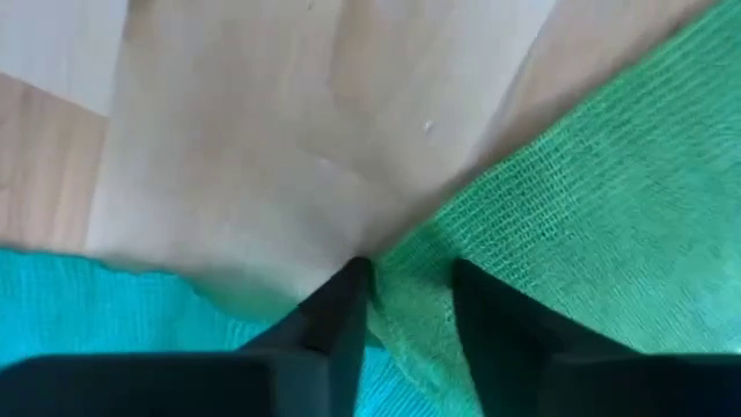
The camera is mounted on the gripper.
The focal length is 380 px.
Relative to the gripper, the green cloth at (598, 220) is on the right.
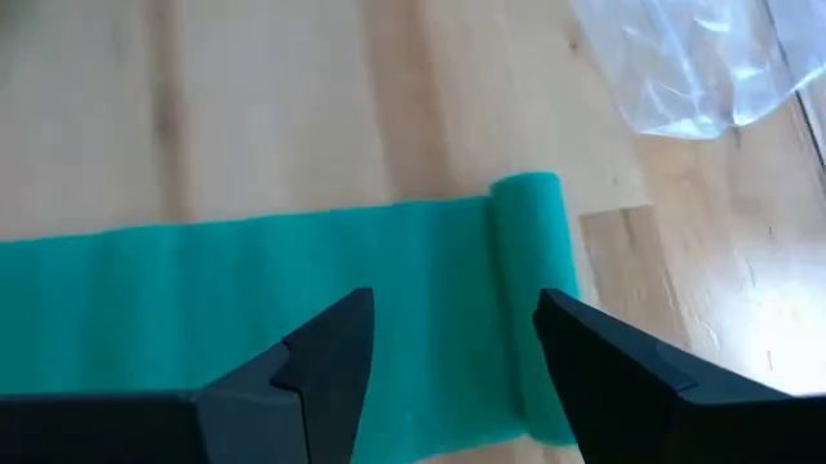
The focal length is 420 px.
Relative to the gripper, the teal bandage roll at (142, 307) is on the left.
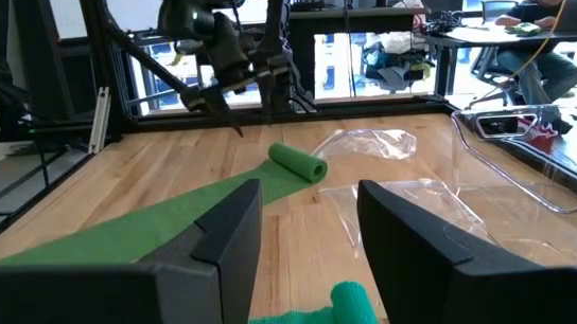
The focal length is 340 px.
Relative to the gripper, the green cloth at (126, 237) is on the left.
